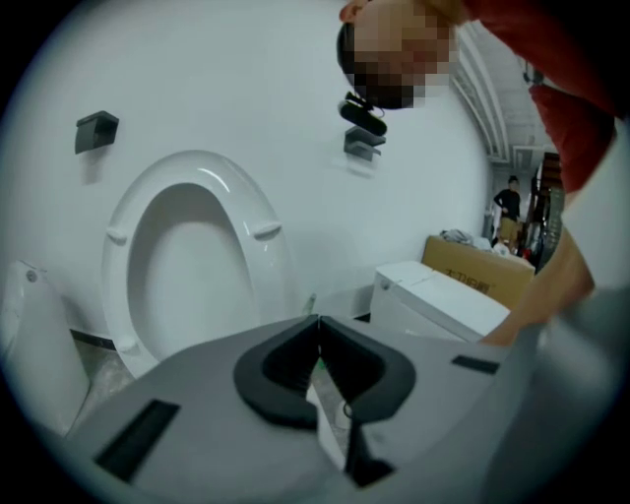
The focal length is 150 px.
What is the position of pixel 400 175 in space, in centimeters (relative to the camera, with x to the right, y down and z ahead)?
(46.9, -41.4, 73.7)

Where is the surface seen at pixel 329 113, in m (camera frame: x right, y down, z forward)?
(0.047, -0.559, 0.492)

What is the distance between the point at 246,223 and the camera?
20.2cm

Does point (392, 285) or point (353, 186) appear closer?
point (392, 285)

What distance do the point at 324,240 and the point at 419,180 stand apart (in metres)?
0.78

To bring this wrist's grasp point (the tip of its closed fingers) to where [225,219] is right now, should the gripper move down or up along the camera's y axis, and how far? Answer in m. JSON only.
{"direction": "up", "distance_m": 0.099}

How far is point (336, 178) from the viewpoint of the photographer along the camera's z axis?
0.59 meters

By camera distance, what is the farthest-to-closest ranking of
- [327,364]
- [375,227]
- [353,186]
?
1. [375,227]
2. [353,186]
3. [327,364]

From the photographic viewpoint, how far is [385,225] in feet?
2.57

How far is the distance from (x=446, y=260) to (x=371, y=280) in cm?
60.1

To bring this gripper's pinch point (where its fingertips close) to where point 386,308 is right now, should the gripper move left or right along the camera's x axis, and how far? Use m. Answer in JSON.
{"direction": "right", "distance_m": 0.299}

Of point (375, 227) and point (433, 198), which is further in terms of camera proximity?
point (433, 198)

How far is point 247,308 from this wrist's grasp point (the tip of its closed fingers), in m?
0.19

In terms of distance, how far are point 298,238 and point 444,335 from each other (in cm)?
64.5

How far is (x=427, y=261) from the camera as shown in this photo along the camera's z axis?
39.91 inches

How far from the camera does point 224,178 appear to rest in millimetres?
189

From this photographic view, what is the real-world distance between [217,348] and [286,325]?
0.146 ft

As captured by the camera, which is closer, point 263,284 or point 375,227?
point 263,284

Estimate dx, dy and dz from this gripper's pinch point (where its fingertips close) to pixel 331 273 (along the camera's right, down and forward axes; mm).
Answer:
(58, 69, 608)

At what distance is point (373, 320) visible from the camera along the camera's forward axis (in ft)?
2.24

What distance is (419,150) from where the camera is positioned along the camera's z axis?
756mm

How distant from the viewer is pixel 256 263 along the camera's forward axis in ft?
0.67

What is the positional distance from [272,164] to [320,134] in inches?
9.27

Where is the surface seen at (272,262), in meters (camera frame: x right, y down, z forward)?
(-0.069, 0.021, 0.219)

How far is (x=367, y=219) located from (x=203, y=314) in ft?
2.39

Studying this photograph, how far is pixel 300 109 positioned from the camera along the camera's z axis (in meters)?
0.45

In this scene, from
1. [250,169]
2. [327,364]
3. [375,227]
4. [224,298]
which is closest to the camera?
[327,364]
